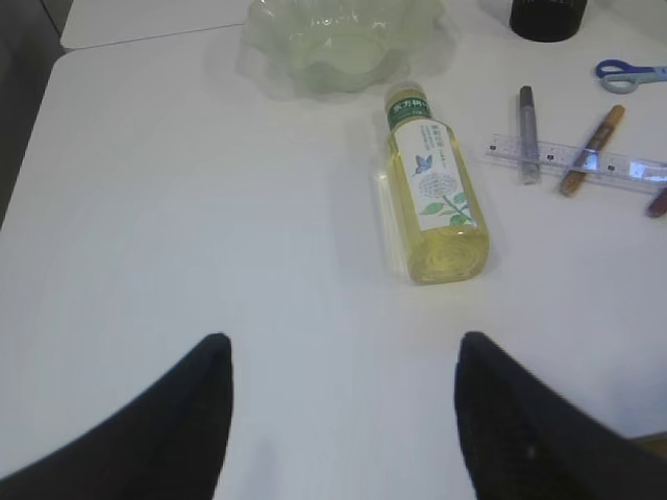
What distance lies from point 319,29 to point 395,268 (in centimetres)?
35.1

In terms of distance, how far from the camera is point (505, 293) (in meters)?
0.400

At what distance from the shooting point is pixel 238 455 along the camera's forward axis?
1.120 ft

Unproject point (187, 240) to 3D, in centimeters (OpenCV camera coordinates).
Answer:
(-13.1, 0.7, 45.9)

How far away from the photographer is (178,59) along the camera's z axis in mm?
640

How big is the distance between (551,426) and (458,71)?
0.554 m

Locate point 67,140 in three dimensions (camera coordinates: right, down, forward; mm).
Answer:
(-290, -101, 562)

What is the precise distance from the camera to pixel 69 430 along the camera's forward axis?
0.362m

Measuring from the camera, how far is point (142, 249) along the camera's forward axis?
457 millimetres

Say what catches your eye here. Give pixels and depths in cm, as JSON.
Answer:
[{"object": "bottle", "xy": [429, 199], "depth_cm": 38.6}]

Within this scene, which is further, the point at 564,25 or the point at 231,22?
the point at 231,22

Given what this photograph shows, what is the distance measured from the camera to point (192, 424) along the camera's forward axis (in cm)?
9.2

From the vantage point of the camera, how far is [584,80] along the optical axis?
0.551 m

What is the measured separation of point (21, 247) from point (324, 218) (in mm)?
277

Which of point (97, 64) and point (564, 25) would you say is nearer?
point (564, 25)

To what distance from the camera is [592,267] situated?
0.407 m

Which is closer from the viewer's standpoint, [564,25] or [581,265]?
[581,265]

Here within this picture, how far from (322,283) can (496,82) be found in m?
0.311
